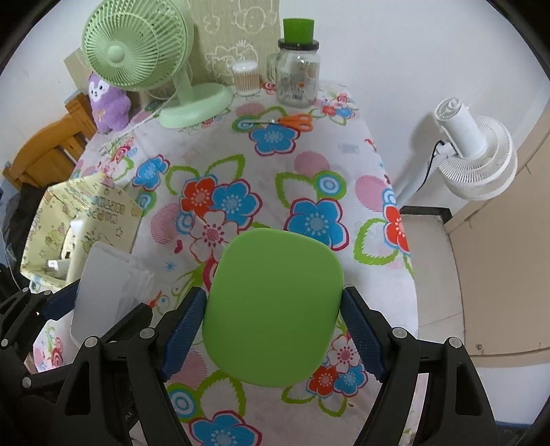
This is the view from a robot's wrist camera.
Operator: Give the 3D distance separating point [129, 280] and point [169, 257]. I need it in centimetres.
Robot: ~15.0 cm
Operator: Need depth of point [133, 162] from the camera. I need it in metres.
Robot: 0.328 m, roughly.
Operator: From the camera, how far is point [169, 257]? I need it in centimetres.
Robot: About 24.8 cm.
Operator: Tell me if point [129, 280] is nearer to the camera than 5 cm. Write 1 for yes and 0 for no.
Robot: 0
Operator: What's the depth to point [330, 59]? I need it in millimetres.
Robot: 362 mm, roughly.
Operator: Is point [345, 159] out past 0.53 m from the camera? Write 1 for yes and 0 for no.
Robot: 0
